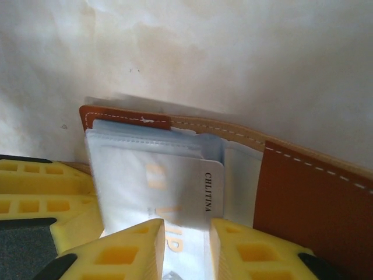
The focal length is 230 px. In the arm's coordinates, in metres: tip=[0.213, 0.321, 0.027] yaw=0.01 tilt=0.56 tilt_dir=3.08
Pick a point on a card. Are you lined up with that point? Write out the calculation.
Card: pixel (192, 186)
Spot straight below the gripper: (189, 227)
Offset right in the picture ~ 0.000 m
Offset up in the picture ~ 0.019 m
Picture right, in the arm's axes = (cos(yaw), sin(yaw)) = (cos(0.01), sin(0.01)) = (1.000, 0.010)
Picture up, in the arm's axes = (-sin(yaw), cos(yaw)) = (-0.010, 1.000)
Move = offset right * picture right + offset up * picture up = 0.000 * (1.000, 0.010) + 0.019 * (-0.010, 1.000) = (0.000, 0.019) m
Target = tip + move = (0.213, 0.321) + (0.000, 0.019) = (0.213, 0.340) m
Distance to move = sqrt(0.000**2 + 0.019**2) = 0.019 m
Lined up (within 0.02 m)? 0.019 < 0.02, so yes
